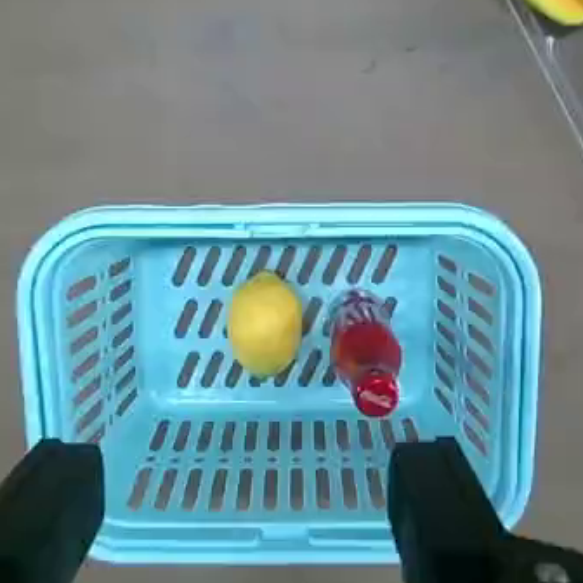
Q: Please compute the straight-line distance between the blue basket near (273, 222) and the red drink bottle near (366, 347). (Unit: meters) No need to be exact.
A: Around 0.12 m, point to point.
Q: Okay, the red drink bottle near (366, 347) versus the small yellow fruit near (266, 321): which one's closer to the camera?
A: The closer one is the red drink bottle.
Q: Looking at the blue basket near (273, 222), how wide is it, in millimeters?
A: I'd say 231 mm.
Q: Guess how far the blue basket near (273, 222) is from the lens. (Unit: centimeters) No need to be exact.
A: I'd say 41 cm.
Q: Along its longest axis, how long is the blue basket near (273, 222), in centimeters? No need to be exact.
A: 32 cm, roughly.
